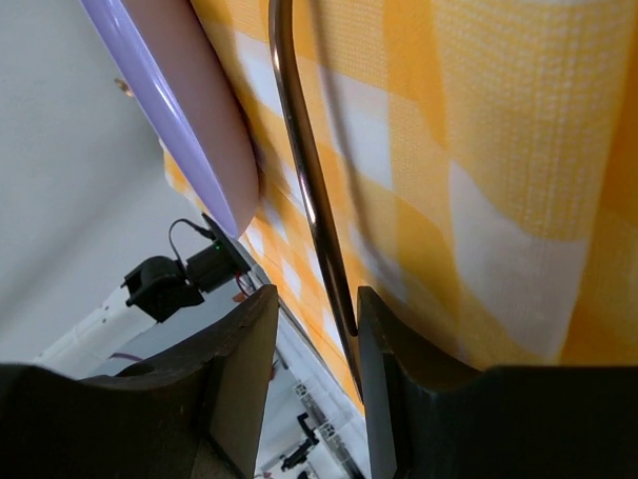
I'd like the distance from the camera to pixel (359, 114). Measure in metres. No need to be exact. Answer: roughly 0.09 m
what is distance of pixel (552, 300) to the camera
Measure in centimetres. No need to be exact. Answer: roughly 7 cm
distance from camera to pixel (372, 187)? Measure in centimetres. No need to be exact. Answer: roughly 11 cm
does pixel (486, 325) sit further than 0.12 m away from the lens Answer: no
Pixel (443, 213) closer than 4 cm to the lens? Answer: no
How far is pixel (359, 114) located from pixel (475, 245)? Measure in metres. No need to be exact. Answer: roughly 0.04 m
